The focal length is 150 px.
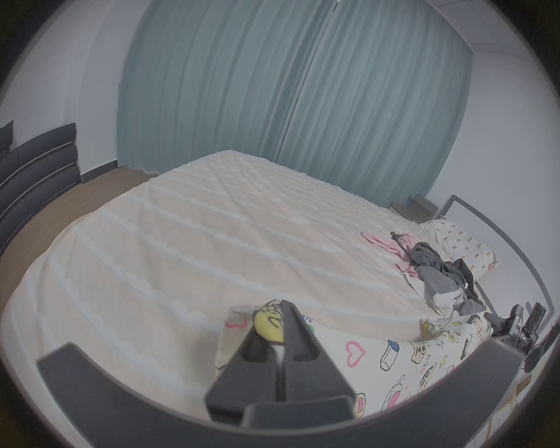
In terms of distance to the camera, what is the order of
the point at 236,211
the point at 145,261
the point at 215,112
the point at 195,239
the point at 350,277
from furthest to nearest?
the point at 215,112 > the point at 236,211 > the point at 350,277 > the point at 195,239 > the point at 145,261

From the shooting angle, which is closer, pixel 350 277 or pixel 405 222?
pixel 350 277

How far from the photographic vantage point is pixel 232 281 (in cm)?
21.2

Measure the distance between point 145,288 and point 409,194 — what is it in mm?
2028

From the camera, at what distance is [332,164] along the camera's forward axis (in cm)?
115.0

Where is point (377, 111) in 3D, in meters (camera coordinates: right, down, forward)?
(0.785, -0.895, 0.892)

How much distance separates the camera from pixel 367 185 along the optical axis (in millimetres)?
1248

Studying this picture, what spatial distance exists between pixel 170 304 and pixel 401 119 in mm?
1710

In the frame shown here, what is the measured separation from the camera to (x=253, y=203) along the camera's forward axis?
42.2 cm

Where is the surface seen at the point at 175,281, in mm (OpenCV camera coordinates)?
(-144, 81, 178)

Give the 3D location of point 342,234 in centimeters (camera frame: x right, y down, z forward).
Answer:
(19.5, 3.2, 44.1)

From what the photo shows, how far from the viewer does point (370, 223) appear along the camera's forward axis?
2.014 feet

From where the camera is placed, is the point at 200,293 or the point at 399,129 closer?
the point at 200,293

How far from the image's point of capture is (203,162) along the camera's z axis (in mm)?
597

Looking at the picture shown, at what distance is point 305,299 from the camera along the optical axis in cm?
22.6

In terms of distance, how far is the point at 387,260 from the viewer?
0.407m

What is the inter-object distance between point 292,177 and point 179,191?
564 millimetres

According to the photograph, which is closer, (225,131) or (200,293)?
(200,293)

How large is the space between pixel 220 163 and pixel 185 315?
24.74 inches

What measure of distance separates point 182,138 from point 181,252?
130.3 centimetres

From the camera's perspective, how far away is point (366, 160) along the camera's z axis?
1125 mm

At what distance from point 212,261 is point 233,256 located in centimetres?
3.8

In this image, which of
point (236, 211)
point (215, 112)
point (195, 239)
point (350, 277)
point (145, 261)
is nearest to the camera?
point (145, 261)
